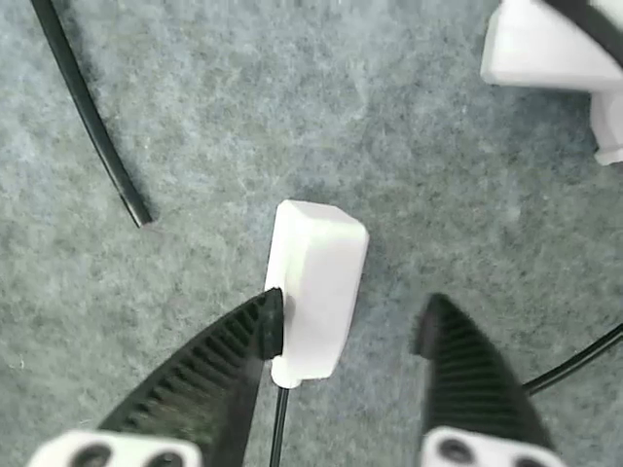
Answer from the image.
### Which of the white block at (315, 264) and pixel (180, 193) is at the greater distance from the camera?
pixel (180, 193)

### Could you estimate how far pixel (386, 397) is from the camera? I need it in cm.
about 16.1cm

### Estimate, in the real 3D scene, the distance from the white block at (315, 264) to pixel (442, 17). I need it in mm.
about 86mm

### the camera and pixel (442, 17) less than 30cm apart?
yes

